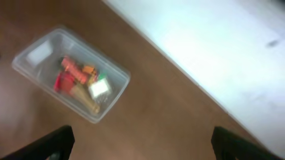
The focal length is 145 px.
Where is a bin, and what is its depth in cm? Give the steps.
Location: (39, 53)
Edges: (32, 43), (115, 101)
Apparent size = √((115 − 32)² + (101 − 43)²) = 101 px
Physical size ≈ 32.9 cm
Distance = focal length × physical size ÷ apparent size = 145 × 32.9 ÷ 101 = 47.2 cm
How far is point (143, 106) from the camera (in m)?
0.57
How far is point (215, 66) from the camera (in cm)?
59.2
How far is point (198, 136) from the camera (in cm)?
58.8
